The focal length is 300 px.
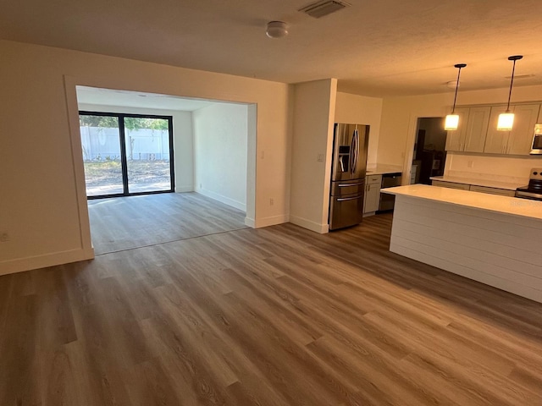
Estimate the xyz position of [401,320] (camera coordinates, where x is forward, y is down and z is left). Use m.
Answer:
(2.61, 1.03, -1.14)

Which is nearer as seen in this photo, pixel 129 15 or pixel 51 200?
pixel 129 15

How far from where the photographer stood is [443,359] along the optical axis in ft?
7.04

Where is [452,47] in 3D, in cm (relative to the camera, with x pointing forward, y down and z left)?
(284, -147, -171)

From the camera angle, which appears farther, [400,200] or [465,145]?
[465,145]

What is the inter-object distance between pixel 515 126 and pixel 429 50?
2918 millimetres

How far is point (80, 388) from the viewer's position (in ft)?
6.02

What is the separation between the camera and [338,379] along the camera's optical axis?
195 centimetres

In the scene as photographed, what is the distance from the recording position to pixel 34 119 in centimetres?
318

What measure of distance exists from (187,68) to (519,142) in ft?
16.9

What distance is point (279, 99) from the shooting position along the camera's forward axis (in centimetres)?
507

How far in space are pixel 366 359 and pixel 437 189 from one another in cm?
288

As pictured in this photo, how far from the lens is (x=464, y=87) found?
494 centimetres

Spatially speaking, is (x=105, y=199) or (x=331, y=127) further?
(x=105, y=199)

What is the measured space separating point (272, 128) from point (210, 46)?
7.15ft

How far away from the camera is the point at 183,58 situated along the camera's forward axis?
138 inches

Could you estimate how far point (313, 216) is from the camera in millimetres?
5137

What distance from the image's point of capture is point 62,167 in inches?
134

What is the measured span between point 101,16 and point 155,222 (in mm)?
3735

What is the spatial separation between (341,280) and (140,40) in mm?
3188

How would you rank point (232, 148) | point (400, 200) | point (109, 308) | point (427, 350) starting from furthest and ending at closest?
point (232, 148)
point (400, 200)
point (109, 308)
point (427, 350)

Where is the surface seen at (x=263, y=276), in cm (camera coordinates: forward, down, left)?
(340, 83, 8)

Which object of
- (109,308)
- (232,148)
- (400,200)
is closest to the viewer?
(109,308)
